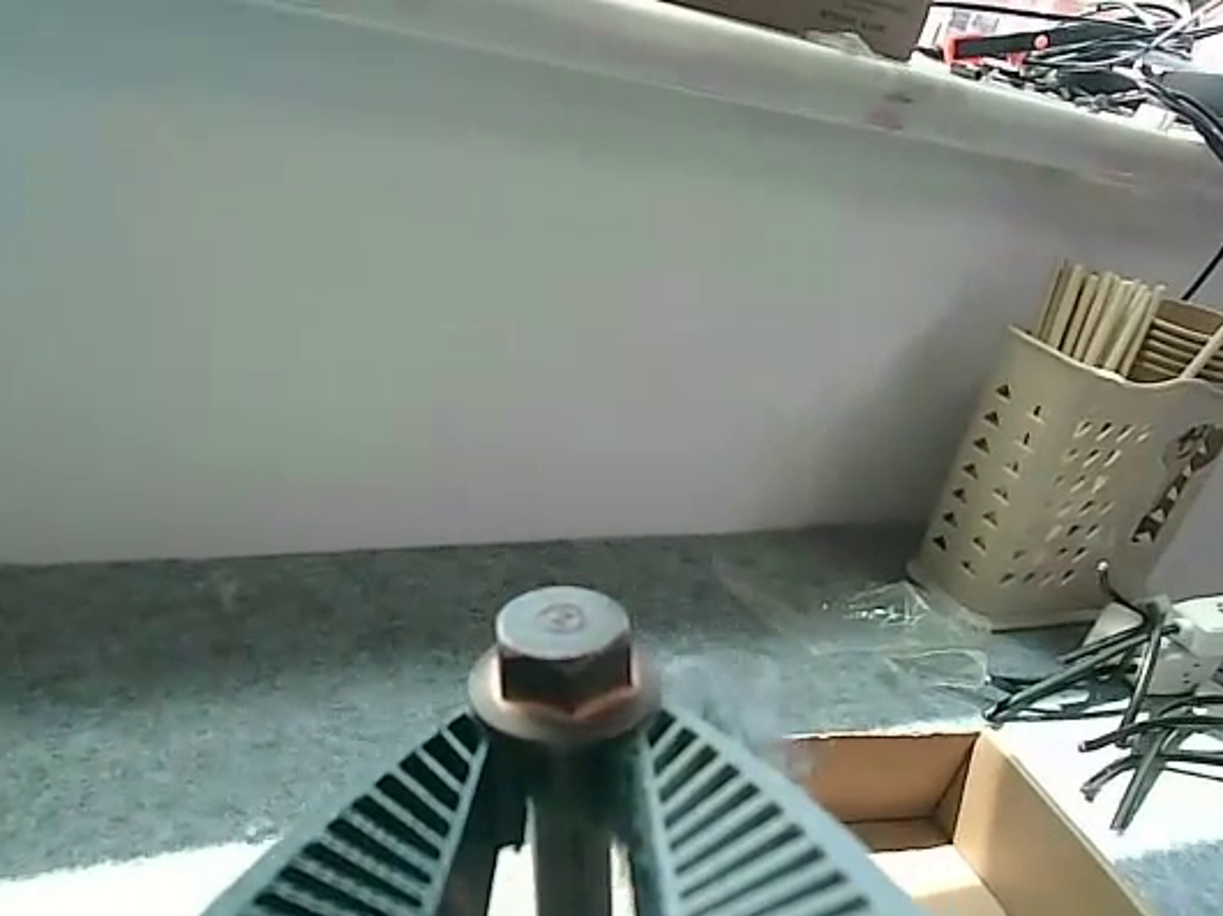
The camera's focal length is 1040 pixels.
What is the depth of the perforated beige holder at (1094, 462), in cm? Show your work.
Physical size: about 15.4 cm
Opposite edges: (1013, 626), (1127, 379)
Apparent size = sqrt((1127 - 1013)^2 + (626 - 379)^2) = 272 px
Depth = focal length * physical size / apparent size = 1040 * 15.4 / 272 = 58.9 cm
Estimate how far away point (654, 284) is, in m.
0.51
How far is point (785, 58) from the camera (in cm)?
44.2
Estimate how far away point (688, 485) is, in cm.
59.8
